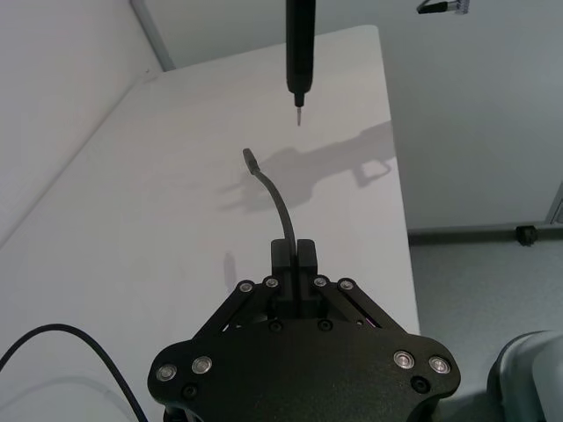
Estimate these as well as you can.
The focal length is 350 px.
Compare the depth of pixel (447, 330) and pixel (358, 345); which is closer to the camera?
Answer:
Pixel (358, 345).
the depth at pixel (201, 58) (centimetres)?
Answer:
Approx. 86.1cm.
How much distance separates the camera from pixel (478, 293) (centimetres)?
Answer:
Approx. 107.5cm.
